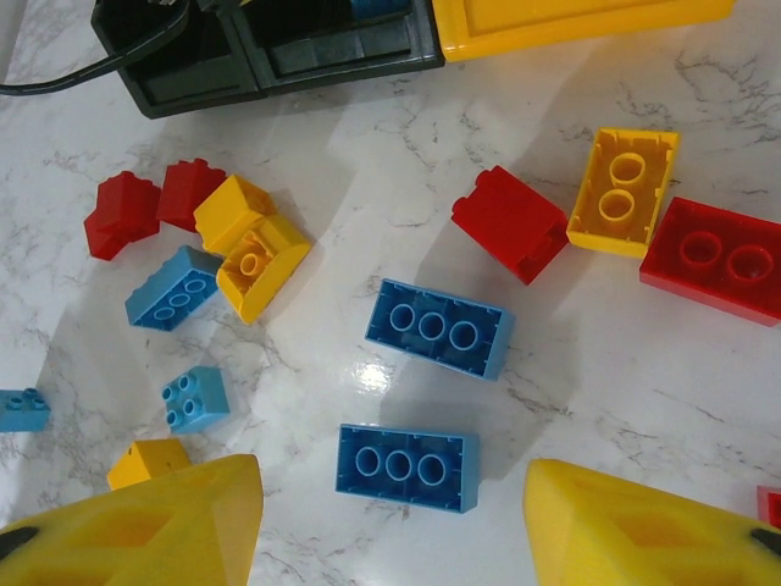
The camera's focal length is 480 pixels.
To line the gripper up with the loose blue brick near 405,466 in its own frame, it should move 0.5 cm to the right and 9.1 cm down.
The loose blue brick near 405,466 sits 13.3 cm from the gripper's fingertips.
